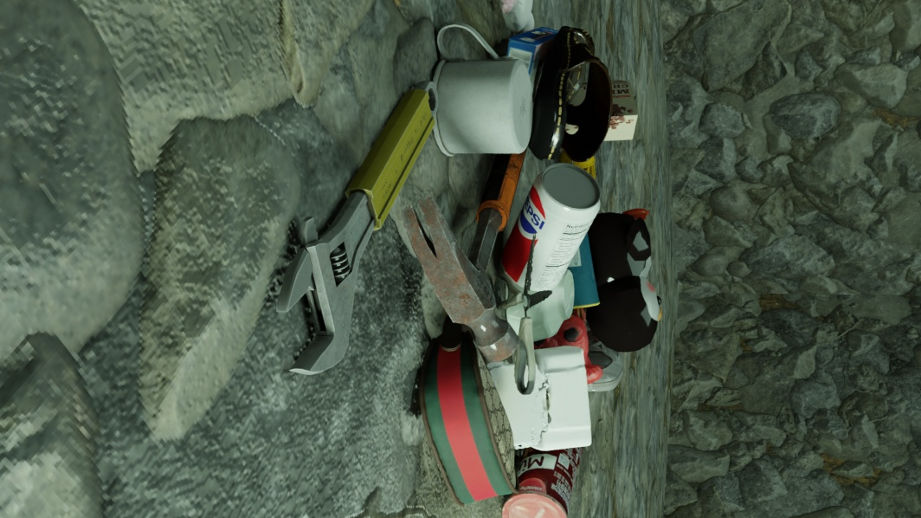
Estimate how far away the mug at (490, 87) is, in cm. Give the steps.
Edge pixels: (462, 23), (462, 154)
True span across the view ≈ 11.2 cm
Span in pixels = 154 - 23 = 131 px
Focal length ≈ 790 px
Distance = focal length · true span / span in pixels = 790 · 11.2 / 131 = 67.5 cm
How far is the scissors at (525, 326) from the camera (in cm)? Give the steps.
Edge pixels: (534, 237), (521, 394)
True span across the view ≈ 14.9 cm
Span in pixels = √((534 - 521)² + (394 - 237)²) = 158 px
Distance = focal length · true span / span in pixels = 790 · 14.9 / 158 = 74.5 cm
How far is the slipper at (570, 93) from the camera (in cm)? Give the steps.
Edge pixels: (579, 28), (568, 157)
True span across the view ≈ 13.4 cm
Span in pixels = √((579 - 568)² + (157 - 28)²) = 129 px
Distance = focal length · true span / span in pixels = 790 · 13.4 / 129 = 82.1 cm
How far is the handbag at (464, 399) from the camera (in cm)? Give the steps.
Edge pixels: (447, 317), (495, 497)
True span across the view ≈ 15.9 cm
Span in pixels = √((495 - 447)² + (497 - 317)²) = 186 px
Distance = focal length · true span / span in pixels = 790 · 15.9 / 186 = 67.5 cm
